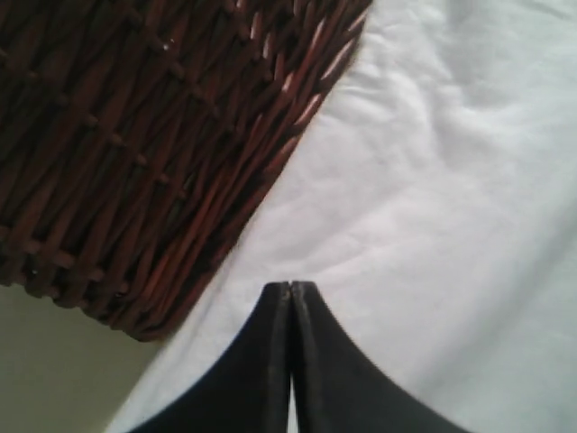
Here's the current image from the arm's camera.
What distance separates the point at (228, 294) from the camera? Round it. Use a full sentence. The camera's distance to the point at (228, 294) comes out to 24 cm.
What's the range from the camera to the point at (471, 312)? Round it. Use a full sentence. Looking through the camera, the point at (471, 312) is about 18 cm away.
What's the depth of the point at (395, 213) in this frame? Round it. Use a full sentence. The point at (395, 213) sits 22 cm from the camera.
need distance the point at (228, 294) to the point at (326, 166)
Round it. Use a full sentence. The 3D distance between the point at (228, 294) and the point at (326, 166) comes to 9 cm.
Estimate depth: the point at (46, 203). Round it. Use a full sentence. From where the picture was taken, the point at (46, 203) is about 16 cm away.
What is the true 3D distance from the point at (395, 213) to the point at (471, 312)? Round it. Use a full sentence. In the real scene, the point at (395, 213) and the point at (471, 312) are separated by 6 cm, point to point.
